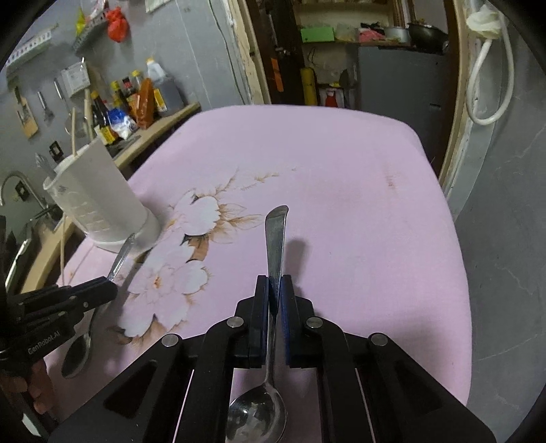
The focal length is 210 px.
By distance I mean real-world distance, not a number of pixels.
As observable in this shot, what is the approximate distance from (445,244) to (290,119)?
301 millimetres

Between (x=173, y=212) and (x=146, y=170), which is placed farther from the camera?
(x=146, y=170)

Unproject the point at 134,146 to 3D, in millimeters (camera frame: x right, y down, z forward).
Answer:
(-406, -241, 495)

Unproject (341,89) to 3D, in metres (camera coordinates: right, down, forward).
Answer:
(0.518, -1.014, 1.227)

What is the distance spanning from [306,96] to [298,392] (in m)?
1.687

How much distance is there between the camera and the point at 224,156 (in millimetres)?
282

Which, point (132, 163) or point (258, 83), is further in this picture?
point (258, 83)

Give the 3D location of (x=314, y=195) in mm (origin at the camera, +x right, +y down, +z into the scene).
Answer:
(42, -31, 199)

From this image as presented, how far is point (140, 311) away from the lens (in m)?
0.150

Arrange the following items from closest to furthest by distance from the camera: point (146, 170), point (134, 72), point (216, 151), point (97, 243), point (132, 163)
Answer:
point (97, 243) → point (216, 151) → point (146, 170) → point (132, 163) → point (134, 72)

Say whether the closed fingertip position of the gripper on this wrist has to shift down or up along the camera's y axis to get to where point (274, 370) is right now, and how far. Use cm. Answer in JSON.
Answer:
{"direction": "down", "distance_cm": 5.0}

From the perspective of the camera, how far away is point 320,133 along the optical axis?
0.901 feet

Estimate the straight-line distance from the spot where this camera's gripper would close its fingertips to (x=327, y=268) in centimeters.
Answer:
4.4

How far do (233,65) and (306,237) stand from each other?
66.4 cm

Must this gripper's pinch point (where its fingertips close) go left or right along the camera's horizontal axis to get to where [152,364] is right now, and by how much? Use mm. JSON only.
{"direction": "left", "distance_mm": 41}

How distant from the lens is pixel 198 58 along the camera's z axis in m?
0.514

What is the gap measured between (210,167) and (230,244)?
0.455 ft

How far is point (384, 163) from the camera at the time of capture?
0.685ft

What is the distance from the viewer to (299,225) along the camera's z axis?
0.179 m

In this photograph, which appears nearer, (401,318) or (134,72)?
(401,318)

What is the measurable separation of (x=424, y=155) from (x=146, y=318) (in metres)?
0.368

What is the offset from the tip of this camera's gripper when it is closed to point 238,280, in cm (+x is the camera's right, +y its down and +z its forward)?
(-2.6, 0.5, 2.9)

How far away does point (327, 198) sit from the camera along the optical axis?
7.54 inches

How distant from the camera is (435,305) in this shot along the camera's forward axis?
0.340ft

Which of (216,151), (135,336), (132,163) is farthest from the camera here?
(132,163)

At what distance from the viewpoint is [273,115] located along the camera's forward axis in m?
0.349

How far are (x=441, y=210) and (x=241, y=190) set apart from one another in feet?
0.696
